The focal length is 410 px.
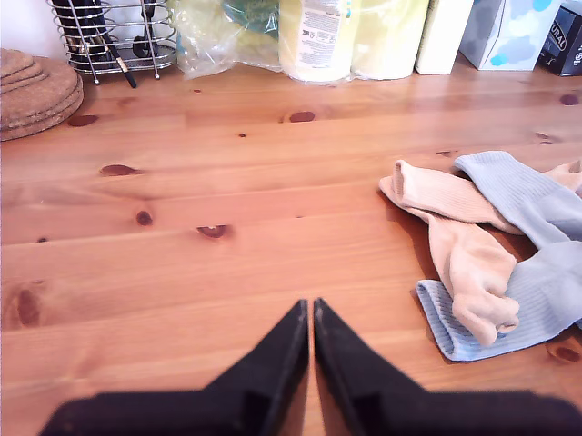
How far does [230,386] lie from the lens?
8.0cm

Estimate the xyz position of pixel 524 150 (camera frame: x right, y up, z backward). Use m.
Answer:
(0.242, 0.078, -0.441)

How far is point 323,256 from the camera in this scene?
1.118ft

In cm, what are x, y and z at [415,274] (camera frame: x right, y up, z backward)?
(9.4, -4.1, -32.8)

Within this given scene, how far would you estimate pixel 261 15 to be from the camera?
0.582 m

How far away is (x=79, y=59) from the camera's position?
549 millimetres

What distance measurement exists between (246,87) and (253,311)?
13.25 inches

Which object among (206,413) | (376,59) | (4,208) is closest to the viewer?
(206,413)

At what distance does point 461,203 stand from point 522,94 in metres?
0.258

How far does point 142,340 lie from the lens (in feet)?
0.946

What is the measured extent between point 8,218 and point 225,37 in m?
0.380

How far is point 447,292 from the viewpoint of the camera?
301mm

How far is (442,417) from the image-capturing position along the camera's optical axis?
0.173ft

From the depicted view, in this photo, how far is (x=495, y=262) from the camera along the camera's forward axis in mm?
308

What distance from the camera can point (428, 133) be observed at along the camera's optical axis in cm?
46.4

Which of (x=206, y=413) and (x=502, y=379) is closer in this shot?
(x=206, y=413)

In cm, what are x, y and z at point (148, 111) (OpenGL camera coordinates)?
(-17.9, 13.5, -49.7)

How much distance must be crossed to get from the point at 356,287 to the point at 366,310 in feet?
0.068

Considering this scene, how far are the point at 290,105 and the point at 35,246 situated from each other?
310mm

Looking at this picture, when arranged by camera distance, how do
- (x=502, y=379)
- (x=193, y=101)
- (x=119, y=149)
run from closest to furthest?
(x=502, y=379), (x=119, y=149), (x=193, y=101)

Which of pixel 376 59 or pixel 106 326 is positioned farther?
pixel 376 59

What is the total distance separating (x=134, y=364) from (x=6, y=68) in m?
0.392

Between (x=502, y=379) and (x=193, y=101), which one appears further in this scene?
(x=193, y=101)
